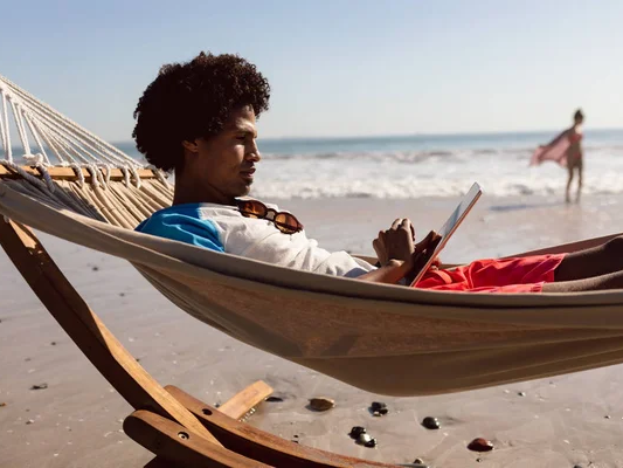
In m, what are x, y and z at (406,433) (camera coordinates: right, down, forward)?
(0.29, 0.61, 2.24)

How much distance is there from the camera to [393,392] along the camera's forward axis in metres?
1.61

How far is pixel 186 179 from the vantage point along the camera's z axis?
73.2 inches

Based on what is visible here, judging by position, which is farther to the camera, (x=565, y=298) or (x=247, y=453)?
(x=247, y=453)

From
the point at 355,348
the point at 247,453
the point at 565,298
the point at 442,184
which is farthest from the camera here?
the point at 442,184

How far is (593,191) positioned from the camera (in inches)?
414

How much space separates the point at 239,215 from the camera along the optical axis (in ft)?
5.81

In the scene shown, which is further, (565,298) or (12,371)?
(12,371)

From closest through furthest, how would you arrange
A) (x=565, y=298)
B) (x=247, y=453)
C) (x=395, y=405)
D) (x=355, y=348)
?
1. (x=565, y=298)
2. (x=355, y=348)
3. (x=247, y=453)
4. (x=395, y=405)

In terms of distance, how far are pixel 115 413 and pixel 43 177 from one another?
38.4 inches

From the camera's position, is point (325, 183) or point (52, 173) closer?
point (52, 173)

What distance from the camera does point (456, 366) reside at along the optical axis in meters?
1.50

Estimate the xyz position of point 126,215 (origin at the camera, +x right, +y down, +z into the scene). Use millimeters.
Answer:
(-498, -49, 1954)

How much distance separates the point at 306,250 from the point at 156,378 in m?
1.21

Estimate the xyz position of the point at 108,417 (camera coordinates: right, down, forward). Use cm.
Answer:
(-67, 60, 238)

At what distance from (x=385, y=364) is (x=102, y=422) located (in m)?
1.20

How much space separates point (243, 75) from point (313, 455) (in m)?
0.97

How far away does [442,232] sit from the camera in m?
1.68

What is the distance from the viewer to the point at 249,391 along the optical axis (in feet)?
8.01

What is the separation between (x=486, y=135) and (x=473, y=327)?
187 feet

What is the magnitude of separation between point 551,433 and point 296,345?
1.08 meters

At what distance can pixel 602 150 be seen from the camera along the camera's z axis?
70.2 ft

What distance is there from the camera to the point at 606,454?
2.08 m
